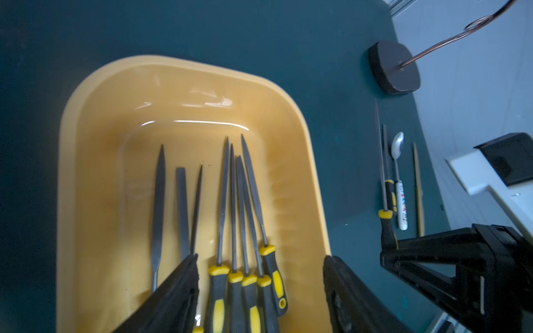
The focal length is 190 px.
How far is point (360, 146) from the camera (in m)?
0.329
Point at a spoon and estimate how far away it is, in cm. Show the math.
Location: (398, 139)
Opposite edges: (396, 134), (400, 229)
Span in pixels = √((400 - 396)² + (229 - 134)²) = 95 px
Actual span ≈ 17.3 cm
Depth = focal length · actual span / span in pixels = 190 · 17.3 / 95 = 34.6 cm
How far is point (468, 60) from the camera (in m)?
0.443
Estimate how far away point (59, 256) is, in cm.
8.0
